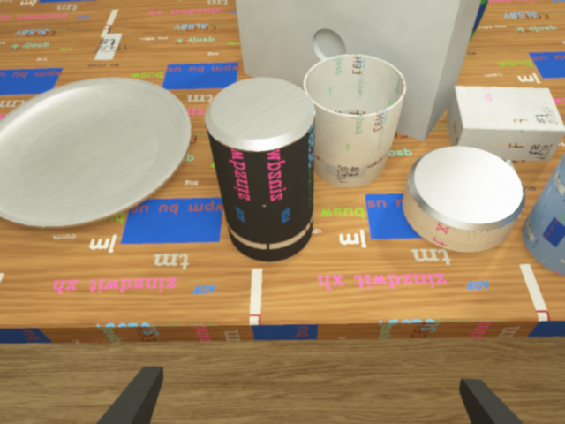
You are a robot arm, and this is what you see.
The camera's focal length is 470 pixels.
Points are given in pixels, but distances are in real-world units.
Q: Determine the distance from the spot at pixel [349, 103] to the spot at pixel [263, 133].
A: Approx. 174 millimetres.
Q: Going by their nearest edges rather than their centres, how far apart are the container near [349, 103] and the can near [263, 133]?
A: Approx. 30 millimetres.
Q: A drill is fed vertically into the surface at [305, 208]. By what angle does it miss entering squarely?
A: Approx. 90°.
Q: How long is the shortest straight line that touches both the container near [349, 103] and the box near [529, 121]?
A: Approx. 57 millimetres.
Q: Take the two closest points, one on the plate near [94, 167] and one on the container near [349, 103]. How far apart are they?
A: Approx. 104 millimetres.
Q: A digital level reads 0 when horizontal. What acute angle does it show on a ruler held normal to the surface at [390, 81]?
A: Approx. 1°.
